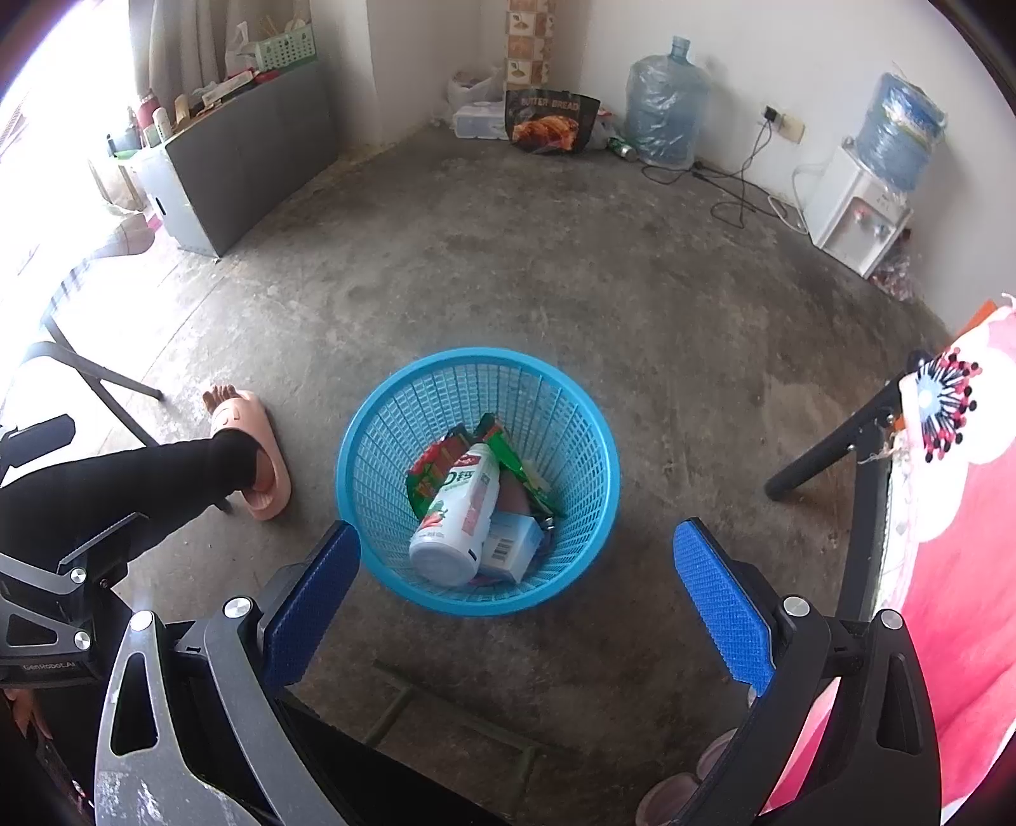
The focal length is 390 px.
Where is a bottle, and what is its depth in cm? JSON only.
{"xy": [446, 546], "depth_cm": 32.4}
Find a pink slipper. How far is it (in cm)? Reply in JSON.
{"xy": [245, 414], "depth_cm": 53.1}
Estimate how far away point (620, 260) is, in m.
0.806
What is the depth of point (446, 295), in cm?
73.2
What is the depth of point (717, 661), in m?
0.439
